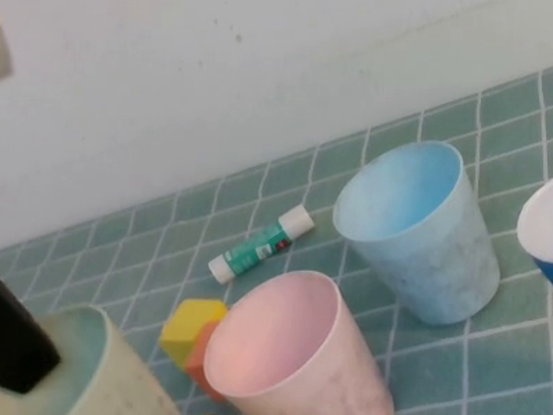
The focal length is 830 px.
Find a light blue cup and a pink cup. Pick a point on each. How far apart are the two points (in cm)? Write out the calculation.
Light blue cup: at (435, 247), depth ~ 44.5 cm
Pink cup: at (287, 354), depth ~ 47.3 cm
Gap across the image ~ 10.2 cm
Depth gap = 47.3 - 44.5 = 2.8 cm
Total distance = sqrt(gap across the image**2 + depth gap**2) = sqrt(10.2**2 + 2.8**2) = 10.6 cm
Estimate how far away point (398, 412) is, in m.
0.46
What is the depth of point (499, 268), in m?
0.51
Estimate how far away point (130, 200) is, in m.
0.81
